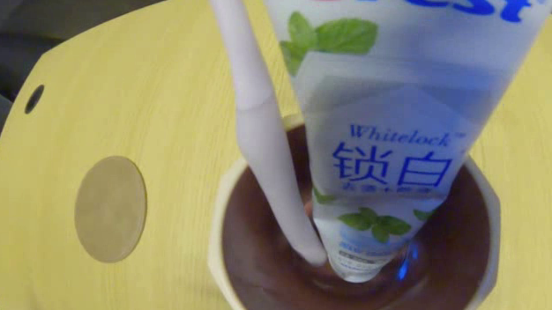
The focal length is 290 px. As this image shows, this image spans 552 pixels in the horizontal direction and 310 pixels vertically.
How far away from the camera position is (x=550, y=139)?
0.13 meters

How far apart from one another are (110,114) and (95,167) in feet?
0.19

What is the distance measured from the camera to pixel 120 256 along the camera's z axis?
0.17 m

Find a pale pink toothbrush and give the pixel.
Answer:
(249, 84)

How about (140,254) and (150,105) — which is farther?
(150,105)

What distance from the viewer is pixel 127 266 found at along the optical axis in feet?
0.55

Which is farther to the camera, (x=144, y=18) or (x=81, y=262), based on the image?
(x=144, y=18)

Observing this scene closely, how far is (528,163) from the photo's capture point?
5.08 inches

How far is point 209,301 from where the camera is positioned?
0.14m

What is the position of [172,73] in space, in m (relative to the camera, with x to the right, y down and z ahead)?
(-0.092, -0.084, 0.236)

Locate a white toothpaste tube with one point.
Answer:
[404,58]

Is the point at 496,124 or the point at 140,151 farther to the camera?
the point at 140,151

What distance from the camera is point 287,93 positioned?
0.21 m

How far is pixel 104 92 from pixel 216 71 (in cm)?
13.5

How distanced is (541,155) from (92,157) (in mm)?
342

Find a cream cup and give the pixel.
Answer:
(298, 300)

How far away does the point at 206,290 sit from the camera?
146 mm

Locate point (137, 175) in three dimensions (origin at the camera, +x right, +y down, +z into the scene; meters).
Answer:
(-0.101, 0.012, 0.194)

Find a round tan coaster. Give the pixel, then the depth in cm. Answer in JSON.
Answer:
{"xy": [110, 208], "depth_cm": 18.9}

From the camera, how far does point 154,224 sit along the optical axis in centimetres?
17.3

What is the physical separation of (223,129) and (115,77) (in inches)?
6.76
